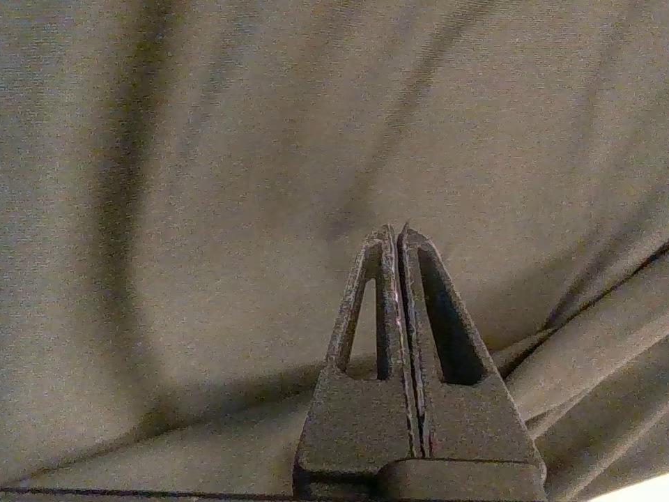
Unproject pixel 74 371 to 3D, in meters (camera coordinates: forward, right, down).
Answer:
(0.121, -0.068, 0.031)

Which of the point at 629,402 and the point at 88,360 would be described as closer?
the point at 88,360

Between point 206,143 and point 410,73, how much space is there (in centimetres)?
6.0

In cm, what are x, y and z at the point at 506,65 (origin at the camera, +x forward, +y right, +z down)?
(13.5, 5.2, -5.6)

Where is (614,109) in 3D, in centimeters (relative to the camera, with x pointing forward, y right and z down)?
(15.1, 9.6, -4.9)

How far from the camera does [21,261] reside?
11.1cm

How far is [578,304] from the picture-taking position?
164 millimetres

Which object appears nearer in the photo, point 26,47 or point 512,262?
point 26,47

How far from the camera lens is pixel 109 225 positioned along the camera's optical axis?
0.116 metres

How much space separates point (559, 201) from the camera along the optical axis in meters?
0.155

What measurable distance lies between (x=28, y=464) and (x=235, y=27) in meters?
0.125

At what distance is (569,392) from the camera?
154 mm

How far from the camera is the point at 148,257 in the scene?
0.121 metres

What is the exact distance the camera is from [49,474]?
0.125 metres

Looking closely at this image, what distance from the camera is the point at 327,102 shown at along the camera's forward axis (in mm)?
125

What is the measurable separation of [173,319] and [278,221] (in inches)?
1.57

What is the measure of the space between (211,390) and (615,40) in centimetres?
16.6

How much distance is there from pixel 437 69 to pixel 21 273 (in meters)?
0.121

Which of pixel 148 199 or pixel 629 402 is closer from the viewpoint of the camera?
pixel 148 199

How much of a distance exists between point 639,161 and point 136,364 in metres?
0.179

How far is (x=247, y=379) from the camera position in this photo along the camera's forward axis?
0.137 meters
